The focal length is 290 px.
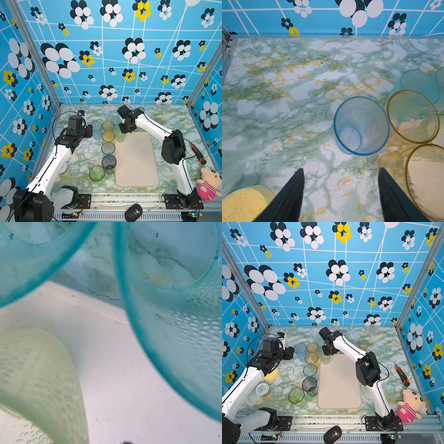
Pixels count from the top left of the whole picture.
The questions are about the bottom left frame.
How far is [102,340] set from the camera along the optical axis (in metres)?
0.177

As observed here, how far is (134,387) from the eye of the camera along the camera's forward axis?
0.610 ft

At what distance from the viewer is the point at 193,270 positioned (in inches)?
6.72

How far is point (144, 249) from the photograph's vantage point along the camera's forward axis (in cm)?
16.7

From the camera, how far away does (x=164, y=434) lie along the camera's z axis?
0.195 m

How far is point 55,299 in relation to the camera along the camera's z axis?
168 millimetres

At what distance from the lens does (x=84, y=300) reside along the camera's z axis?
0.557 feet

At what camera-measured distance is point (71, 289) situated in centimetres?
16.5
